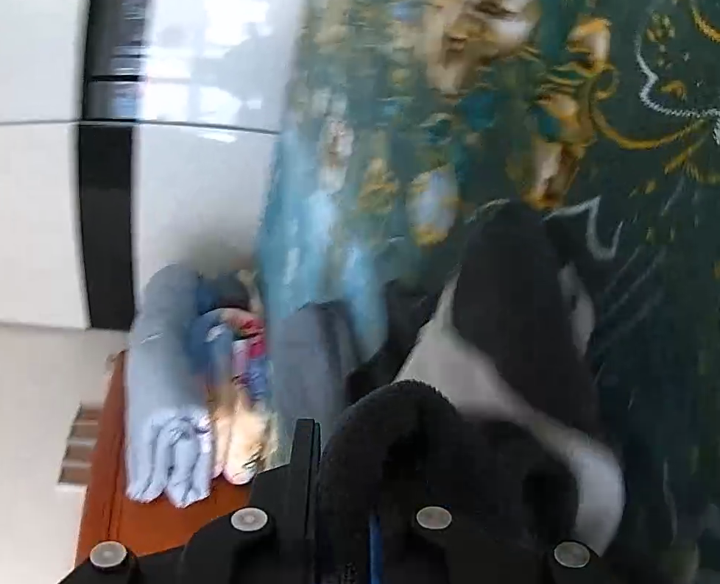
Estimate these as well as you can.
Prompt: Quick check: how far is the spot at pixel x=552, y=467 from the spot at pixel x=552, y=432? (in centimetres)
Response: 1.4 cm

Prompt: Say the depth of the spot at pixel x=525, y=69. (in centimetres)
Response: 22.4 cm

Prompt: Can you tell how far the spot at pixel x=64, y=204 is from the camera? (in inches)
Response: 66.7 in

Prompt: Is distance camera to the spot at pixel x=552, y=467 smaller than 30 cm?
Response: yes

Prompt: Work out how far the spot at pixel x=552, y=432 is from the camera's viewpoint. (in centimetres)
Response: 15.5 cm

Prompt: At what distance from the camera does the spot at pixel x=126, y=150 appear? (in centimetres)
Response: 164.7 cm

